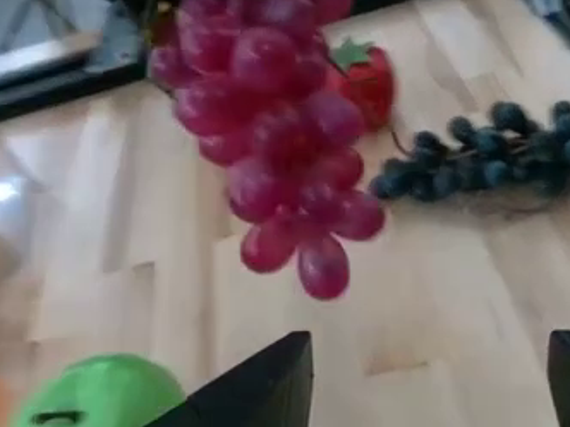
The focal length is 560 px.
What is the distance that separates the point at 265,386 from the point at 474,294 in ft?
0.847

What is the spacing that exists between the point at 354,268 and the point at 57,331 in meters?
0.206

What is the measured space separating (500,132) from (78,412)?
293 millimetres

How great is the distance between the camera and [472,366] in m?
0.279

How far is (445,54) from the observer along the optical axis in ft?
1.650

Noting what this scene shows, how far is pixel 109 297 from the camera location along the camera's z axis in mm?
408

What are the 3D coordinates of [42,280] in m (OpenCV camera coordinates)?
(-0.177, 0.051, 0.445)

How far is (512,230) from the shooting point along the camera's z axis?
1.095 feet

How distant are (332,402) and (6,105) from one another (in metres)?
0.524

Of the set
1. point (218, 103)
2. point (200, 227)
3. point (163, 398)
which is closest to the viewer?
point (218, 103)

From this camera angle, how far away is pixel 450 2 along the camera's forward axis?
568 millimetres

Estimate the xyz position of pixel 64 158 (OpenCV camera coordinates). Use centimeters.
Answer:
(-20.1, -4.9, 56.3)

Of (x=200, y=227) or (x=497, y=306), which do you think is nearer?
(x=497, y=306)

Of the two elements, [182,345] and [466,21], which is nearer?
[182,345]

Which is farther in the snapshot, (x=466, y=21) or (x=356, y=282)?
(x=466, y=21)

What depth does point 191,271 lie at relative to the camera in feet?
1.314

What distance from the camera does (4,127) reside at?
644 millimetres

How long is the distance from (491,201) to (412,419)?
0.527 ft

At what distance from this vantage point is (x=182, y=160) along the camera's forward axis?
0.503m

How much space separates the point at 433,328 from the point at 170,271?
19.4cm

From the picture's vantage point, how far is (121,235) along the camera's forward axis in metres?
0.454

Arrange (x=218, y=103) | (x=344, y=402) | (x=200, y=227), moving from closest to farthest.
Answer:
(x=218, y=103) → (x=344, y=402) → (x=200, y=227)

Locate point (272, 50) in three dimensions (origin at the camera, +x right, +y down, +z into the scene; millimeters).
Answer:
(-3, -46, 163)
